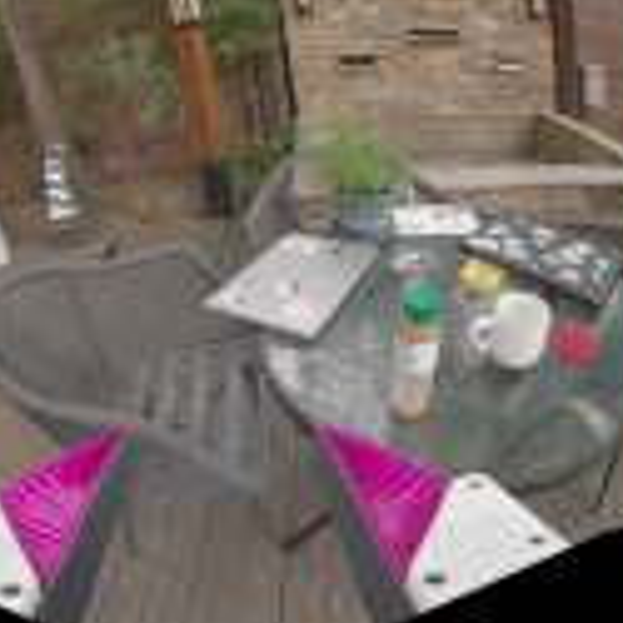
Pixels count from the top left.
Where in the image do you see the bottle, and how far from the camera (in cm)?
(421, 351), 50.9 cm

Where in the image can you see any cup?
(515, 331)

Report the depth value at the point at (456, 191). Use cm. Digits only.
218.5

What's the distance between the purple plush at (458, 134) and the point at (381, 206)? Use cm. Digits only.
Not in frame

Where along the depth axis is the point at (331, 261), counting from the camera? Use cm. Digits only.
88.2

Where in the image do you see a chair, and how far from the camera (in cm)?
(137, 356), 111.6 cm

